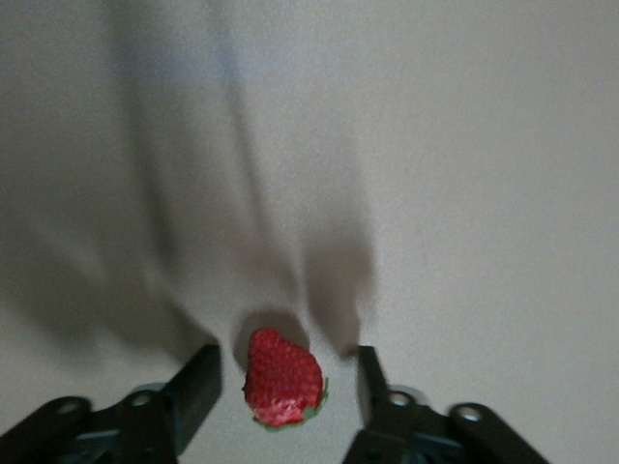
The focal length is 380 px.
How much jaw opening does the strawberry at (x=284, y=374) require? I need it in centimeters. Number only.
2.8

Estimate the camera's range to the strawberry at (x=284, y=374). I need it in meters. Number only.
0.132

